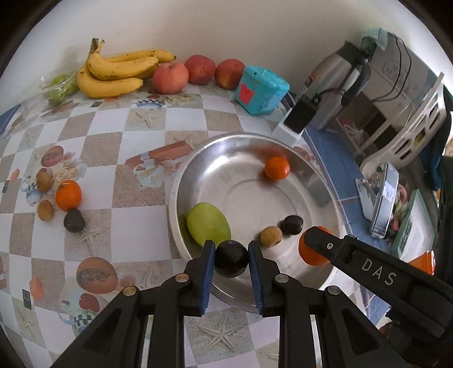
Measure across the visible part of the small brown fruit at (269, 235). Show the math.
Physical size ≈ 2.3 cm
Endpoints: (266, 227), (274, 245)
Size in pixels = √((274 - 266)² + (245 - 227)²) = 20 px
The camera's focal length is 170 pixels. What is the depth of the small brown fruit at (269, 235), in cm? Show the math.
Depth = focal length · physical size / size in pixels = 170 · 2.3 / 20 = 19.5 cm
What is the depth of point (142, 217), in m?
0.174
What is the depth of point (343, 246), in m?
0.078
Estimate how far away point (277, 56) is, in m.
0.352
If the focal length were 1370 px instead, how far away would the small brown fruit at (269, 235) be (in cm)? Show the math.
Depth = focal length · physical size / size in pixels = 1370 · 2.3 / 20 = 157.5 cm
